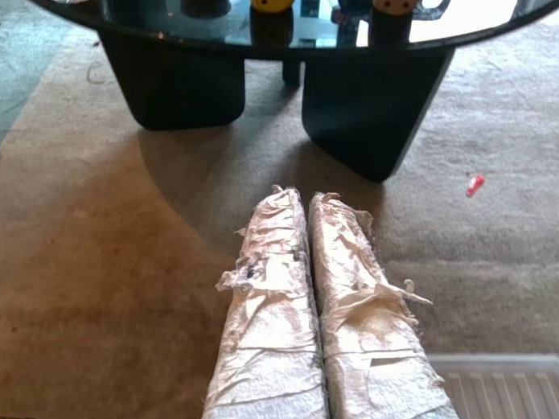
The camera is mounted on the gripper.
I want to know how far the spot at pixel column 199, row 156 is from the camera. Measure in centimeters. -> 108.8 centimeters.
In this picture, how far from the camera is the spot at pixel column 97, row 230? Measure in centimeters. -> 94.0 centimeters.
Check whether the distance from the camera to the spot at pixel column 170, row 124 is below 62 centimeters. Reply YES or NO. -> NO.
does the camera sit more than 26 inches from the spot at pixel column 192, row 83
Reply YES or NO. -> YES.
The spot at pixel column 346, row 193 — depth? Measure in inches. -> 40.1 inches.
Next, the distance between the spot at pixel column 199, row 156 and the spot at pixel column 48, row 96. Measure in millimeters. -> 434 millimeters.
